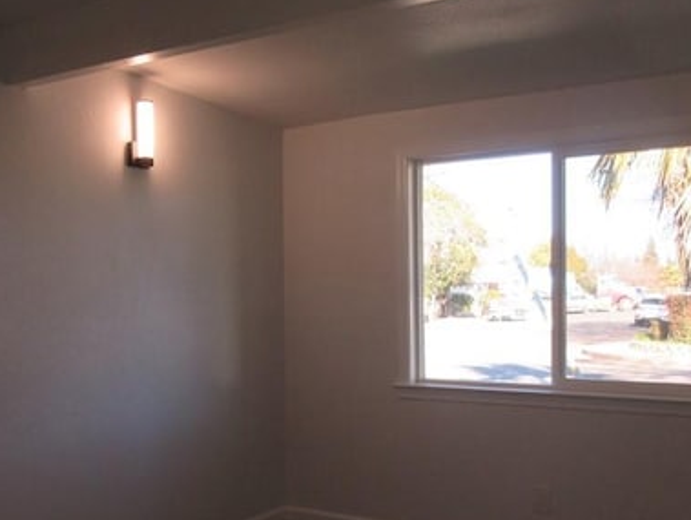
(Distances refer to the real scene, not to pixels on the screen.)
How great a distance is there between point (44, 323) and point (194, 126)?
1369mm

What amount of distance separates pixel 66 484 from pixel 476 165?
262 centimetres

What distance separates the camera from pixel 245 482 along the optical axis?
14.4 feet

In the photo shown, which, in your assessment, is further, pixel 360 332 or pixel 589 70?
pixel 360 332

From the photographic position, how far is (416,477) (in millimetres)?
4318

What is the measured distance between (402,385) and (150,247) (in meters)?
1.57

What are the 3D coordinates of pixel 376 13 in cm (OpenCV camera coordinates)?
(10, -87, 293)

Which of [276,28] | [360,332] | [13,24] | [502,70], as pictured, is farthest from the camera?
[360,332]

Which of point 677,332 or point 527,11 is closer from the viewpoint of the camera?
point 527,11

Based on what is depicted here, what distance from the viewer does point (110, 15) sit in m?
2.96

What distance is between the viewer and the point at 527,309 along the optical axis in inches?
165

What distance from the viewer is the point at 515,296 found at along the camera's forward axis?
4.22 metres

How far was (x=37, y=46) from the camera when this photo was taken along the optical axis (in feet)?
10.2

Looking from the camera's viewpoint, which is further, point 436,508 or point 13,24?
point 436,508

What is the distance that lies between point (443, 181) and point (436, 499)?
1726 mm

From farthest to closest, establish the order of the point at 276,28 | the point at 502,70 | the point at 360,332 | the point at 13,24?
the point at 360,332 → the point at 502,70 → the point at 13,24 → the point at 276,28

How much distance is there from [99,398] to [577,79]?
2.65 metres

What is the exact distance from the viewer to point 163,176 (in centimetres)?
391

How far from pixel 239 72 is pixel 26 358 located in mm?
1568

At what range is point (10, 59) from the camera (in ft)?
10.4

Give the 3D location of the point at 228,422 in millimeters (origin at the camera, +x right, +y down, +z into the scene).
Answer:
(-644, 894, 4287)

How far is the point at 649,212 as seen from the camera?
153 inches

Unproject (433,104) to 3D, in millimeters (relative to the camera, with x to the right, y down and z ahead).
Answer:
(452, -806, 4308)
